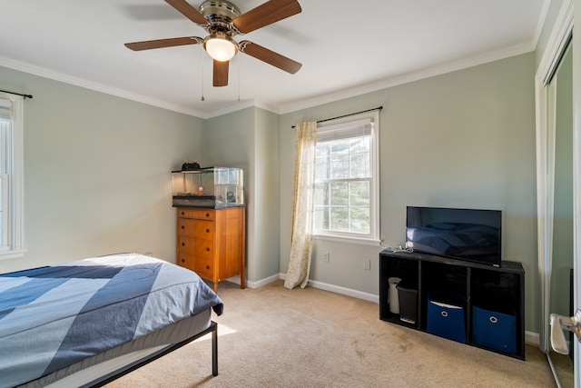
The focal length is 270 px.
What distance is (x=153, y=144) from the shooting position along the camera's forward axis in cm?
364

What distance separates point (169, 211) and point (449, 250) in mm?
3437

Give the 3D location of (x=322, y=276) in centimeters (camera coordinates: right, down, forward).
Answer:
(42, 108, 355)

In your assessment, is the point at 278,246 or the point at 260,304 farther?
the point at 278,246

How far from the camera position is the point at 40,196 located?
2.72 meters

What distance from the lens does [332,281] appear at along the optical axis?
11.4ft

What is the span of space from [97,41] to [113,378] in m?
2.45

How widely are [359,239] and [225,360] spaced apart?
189 cm

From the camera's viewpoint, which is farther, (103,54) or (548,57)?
(103,54)

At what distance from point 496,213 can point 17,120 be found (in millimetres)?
4399

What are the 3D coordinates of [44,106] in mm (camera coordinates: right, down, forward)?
(-2505, -889, 2756)

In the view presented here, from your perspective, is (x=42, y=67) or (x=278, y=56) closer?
(x=278, y=56)

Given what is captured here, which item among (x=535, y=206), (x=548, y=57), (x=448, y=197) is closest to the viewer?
(x=548, y=57)

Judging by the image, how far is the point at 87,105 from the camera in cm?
305

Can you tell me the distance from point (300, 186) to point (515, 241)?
7.37 ft

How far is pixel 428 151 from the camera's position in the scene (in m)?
2.78

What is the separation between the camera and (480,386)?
70.2 inches

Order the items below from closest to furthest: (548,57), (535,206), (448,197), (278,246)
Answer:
1. (548,57)
2. (535,206)
3. (448,197)
4. (278,246)

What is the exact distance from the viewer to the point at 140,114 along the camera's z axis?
3.50m

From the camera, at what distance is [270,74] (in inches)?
112

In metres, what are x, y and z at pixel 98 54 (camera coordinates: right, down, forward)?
(-1.73, -1.25, 2.44)

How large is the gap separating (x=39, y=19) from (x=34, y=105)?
111cm

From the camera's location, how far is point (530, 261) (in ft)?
7.44
